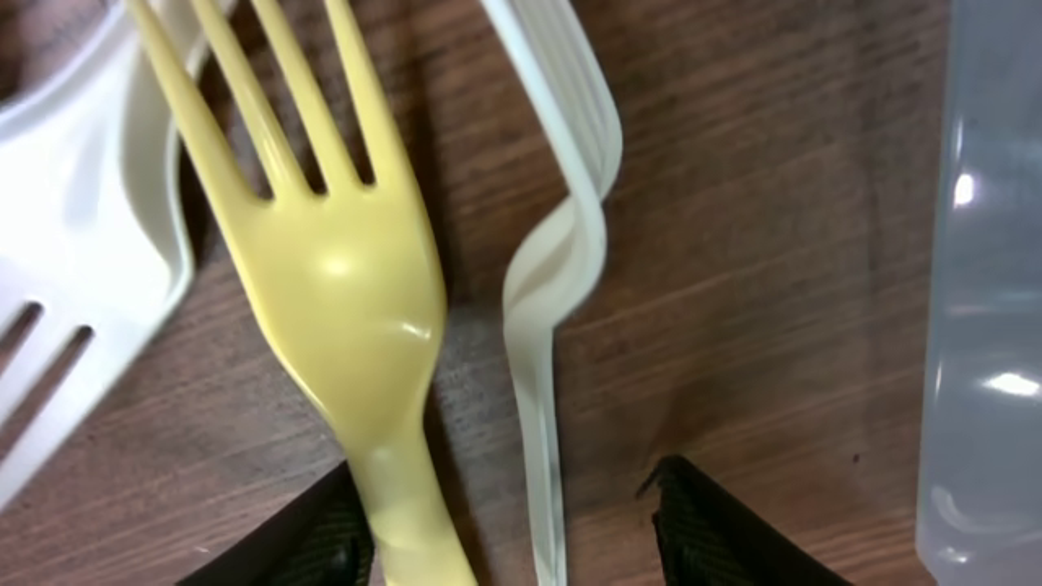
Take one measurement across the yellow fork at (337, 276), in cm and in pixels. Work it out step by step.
Actual span ≈ 2.6 cm
Endpoints: (254, 310), (432, 238)
Span in pixels = √((432 − 254)² + (310 − 238)²) = 192 px
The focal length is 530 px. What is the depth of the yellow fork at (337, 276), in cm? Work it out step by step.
Distance = focal length × actual span ÷ span in pixels = 530 × 2.6 ÷ 192 = 7.2 cm
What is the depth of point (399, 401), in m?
0.079
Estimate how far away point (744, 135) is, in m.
0.071
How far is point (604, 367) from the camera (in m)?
0.090
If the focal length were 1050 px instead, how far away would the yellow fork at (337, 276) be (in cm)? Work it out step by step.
Distance = focal length × actual span ÷ span in pixels = 1050 × 2.6 ÷ 192 = 14.2 cm
